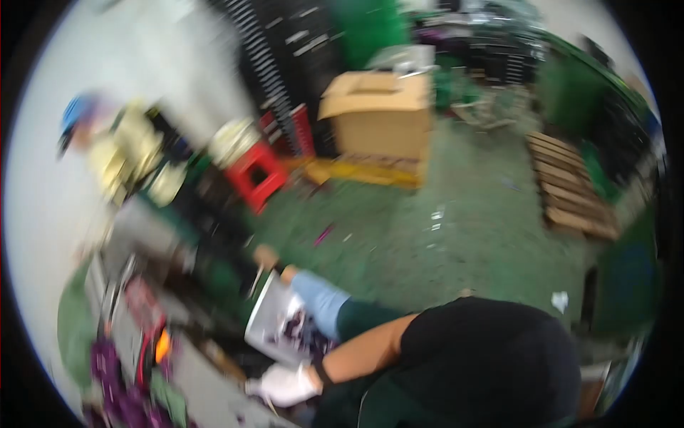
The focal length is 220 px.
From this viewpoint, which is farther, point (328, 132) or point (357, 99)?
point (328, 132)

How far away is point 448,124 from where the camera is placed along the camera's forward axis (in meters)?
1.726

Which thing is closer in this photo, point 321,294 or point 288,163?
point 321,294

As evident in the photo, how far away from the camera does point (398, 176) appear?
145.3 centimetres

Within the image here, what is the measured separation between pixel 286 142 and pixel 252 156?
0.912ft

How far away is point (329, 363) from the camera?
1.020ft

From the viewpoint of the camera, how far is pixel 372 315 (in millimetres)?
531

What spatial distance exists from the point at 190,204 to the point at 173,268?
0.586 meters

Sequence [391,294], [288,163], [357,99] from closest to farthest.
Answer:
[357,99]
[391,294]
[288,163]

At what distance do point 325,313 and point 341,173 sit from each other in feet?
3.723

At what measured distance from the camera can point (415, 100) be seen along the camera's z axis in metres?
1.007

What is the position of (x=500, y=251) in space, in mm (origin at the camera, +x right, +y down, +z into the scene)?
(1097, 280, 1167)

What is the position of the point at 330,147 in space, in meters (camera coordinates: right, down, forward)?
(-0.057, -0.439, 1.515)

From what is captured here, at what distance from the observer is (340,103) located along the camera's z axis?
1.098 metres

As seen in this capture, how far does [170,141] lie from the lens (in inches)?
41.96

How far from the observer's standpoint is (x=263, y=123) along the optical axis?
4.506 ft

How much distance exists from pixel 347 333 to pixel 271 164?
1393mm

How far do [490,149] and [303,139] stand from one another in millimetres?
1534

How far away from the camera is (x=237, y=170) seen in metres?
1.524

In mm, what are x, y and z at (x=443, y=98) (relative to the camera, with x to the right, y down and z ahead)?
(977, -1033, 1684)

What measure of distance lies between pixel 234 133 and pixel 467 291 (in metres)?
1.809

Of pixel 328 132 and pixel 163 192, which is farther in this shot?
pixel 328 132

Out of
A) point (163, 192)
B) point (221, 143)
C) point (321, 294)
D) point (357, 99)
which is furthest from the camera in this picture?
point (221, 143)
